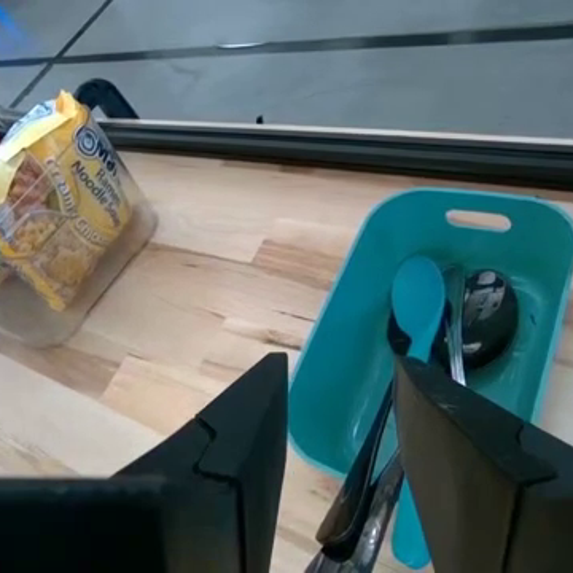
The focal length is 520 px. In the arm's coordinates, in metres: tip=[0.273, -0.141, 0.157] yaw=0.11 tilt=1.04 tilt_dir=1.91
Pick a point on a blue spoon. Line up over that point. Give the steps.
Blue spoon: pixel (419, 292)
Where the gripper would land: (452, 537)
Gap right in the image ≈ 0.006 m (measured parallel to the ground, though from here the point appears left of the landing spot)
Gap up in the image ≈ 0.120 m
Image right, in the arm's axes = (cos(yaw), sin(yaw)) = (cos(0.11), sin(0.11)) = (0.994, 0.110)
Image up, in the arm's axes = (-sin(yaw), cos(yaw)) = (-0.110, 0.994)
Move = gap right × image right + gap up × image up = 0.006 × (0.994, 0.110) + 0.120 × (-0.110, 0.994) = (-0.007, 0.120) m
Target = tip + move = (0.273, -0.141) + (-0.007, 0.120) = (0.266, -0.021) m
Distance to move = √((-0.007)² + 0.120²) = 0.120 m
Lined up before the move (within 0.02 m)? 0.120 ≥ 0.02, so no
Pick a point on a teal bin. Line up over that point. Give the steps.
Teal bin: pixel (430, 222)
Where the gripper would land: (452, 537)
Gap right in the image ≈ 0.020 m (measured parallel to the ground, though from here the point appears left of the landing spot)
Gap up in the image ≈ 0.152 m
Image right, in the arm's axes = (cos(yaw), sin(yaw)) = (cos(0.11), sin(0.11)) = (0.994, 0.110)
Image up, in the arm's axes = (-sin(yaw), cos(yaw)) = (-0.110, 0.994)
Move = gap right × image right + gap up × image up = 0.020 × (0.994, 0.110) + 0.152 × (-0.110, 0.994) = (0.003, 0.153) m
Target = tip + move = (0.273, -0.141) + (0.003, 0.153) = (0.276, 0.012) m
Distance to move = √(0.003² + 0.153²) = 0.153 m
Lined up before the move (within 0.02 m)? 0.153 ≥ 0.02, so no
